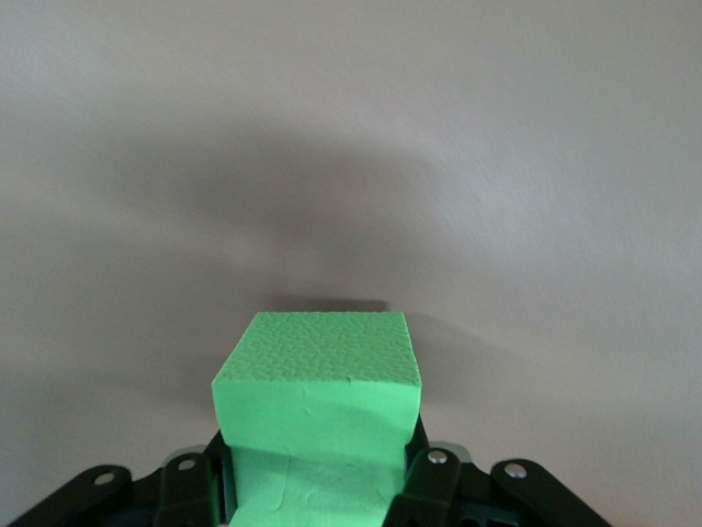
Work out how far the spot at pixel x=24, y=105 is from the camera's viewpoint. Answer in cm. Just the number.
17.3
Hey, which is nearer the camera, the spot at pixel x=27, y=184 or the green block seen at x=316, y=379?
green block seen at x=316, y=379
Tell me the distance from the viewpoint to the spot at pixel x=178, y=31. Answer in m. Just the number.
0.165
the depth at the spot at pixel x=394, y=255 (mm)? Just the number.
180
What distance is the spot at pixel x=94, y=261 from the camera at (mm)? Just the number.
185
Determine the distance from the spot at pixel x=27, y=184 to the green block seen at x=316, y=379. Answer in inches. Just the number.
6.2
